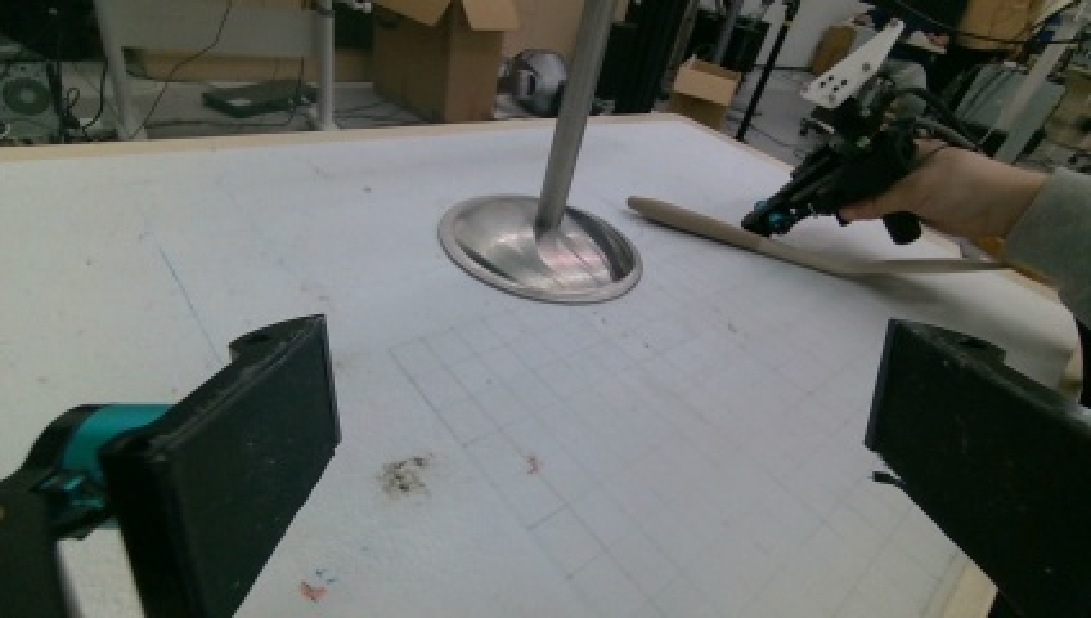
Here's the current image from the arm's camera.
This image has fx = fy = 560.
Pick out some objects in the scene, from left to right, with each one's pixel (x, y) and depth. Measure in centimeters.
1. silver metal pole stand: [129, 130]; 156.9 cm
2. silver metal pole stand: [322, 119]; 189.3 cm
3. cardboard box: [441, 60]; 211.3 cm
4. silver metal pole stand: [544, 248]; 39.4 cm
5. cardboard box: [701, 91]; 255.7 cm

